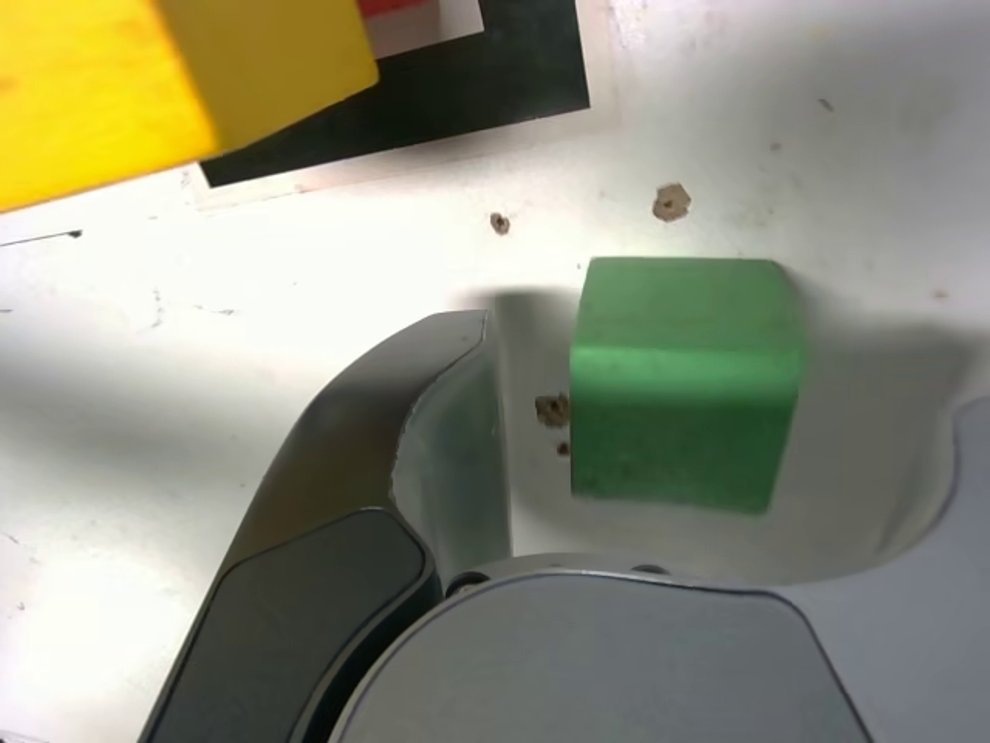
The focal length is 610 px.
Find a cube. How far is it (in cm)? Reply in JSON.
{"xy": [689, 383], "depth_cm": 10.7}
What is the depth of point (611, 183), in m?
0.131
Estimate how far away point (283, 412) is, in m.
0.197
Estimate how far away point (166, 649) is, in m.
0.331
